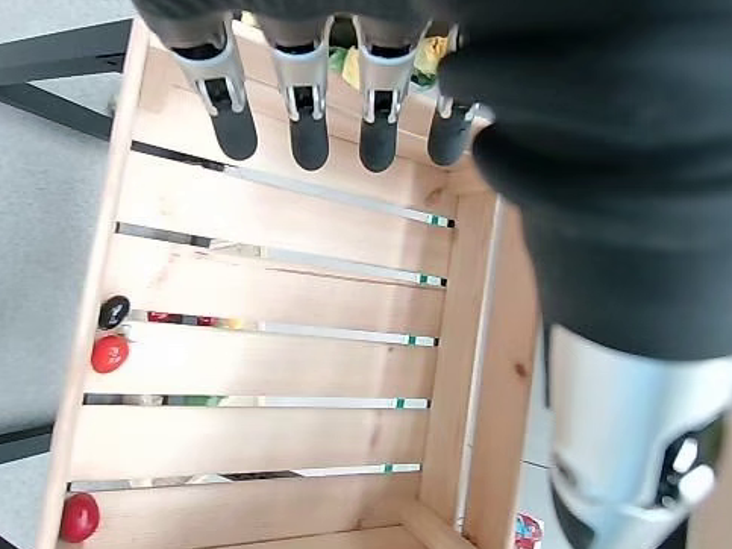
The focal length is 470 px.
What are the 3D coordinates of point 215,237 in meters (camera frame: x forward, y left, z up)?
(0.390, 0.122, 0.030)

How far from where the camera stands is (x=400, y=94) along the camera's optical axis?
159mm

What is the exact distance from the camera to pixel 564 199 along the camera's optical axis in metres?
0.057

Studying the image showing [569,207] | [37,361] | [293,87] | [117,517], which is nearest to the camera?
[569,207]

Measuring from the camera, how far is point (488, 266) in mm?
441

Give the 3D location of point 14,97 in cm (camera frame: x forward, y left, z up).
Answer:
(67.0, 48.3, 24.2)

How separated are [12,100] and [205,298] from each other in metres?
0.528

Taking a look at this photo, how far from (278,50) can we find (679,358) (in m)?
0.132

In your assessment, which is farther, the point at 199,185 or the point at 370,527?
the point at 370,527

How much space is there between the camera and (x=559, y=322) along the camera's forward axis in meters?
0.067

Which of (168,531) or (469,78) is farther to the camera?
(168,531)

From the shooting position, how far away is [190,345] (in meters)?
0.379

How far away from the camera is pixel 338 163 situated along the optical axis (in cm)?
43.5

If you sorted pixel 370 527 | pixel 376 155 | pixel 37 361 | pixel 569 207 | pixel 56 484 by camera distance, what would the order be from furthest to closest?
pixel 37 361
pixel 370 527
pixel 56 484
pixel 376 155
pixel 569 207

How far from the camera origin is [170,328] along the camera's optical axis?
373mm

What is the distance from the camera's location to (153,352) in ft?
1.205

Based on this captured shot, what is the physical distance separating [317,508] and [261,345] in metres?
0.160

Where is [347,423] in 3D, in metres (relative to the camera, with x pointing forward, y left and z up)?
(0.441, 0.017, -0.140)

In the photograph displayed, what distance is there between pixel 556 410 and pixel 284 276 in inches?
14.06

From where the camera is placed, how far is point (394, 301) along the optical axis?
463 mm

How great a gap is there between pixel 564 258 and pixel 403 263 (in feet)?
1.334

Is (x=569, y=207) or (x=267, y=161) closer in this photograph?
(x=569, y=207)
